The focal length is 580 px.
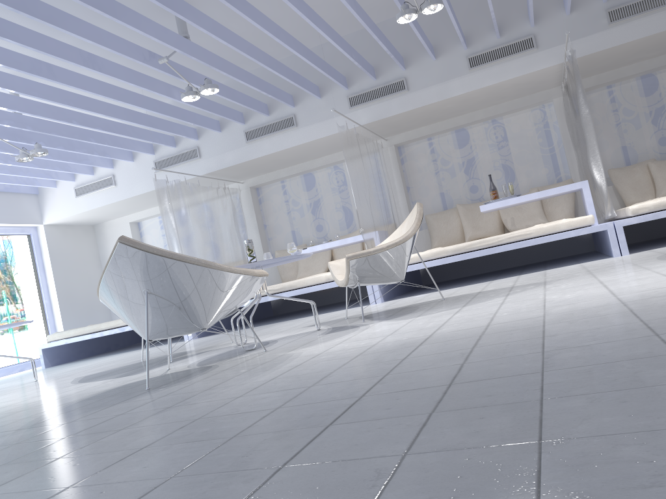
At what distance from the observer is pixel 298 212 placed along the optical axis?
8.30 m

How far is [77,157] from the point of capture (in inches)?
289

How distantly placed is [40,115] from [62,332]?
2.80 metres

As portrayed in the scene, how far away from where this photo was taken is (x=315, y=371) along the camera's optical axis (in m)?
2.18

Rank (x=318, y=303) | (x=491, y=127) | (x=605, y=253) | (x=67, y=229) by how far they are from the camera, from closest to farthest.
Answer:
1. (x=605, y=253)
2. (x=491, y=127)
3. (x=318, y=303)
4. (x=67, y=229)

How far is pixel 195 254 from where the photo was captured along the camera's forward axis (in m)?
6.84

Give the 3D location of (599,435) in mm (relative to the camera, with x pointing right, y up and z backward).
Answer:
(420, -292, -907)

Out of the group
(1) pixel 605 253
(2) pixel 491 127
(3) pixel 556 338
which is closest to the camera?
(3) pixel 556 338

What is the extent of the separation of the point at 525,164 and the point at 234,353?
4965mm

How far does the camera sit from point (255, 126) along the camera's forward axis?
7.17m

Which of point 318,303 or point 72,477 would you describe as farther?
point 318,303

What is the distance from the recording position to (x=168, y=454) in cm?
139

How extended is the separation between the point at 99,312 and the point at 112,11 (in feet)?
19.8

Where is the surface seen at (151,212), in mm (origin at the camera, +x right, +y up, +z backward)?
(-2822, 581, -8954)

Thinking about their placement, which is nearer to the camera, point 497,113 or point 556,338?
point 556,338

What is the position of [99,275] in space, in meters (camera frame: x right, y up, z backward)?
(-3.73, -0.41, -9.23)

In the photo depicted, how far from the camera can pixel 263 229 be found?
27.8ft

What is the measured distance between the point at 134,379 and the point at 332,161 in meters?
5.04

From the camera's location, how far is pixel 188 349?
4903 millimetres

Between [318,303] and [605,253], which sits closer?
[605,253]

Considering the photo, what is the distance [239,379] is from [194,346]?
290cm

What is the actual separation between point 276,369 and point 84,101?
170 inches

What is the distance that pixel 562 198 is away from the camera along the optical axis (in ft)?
22.3
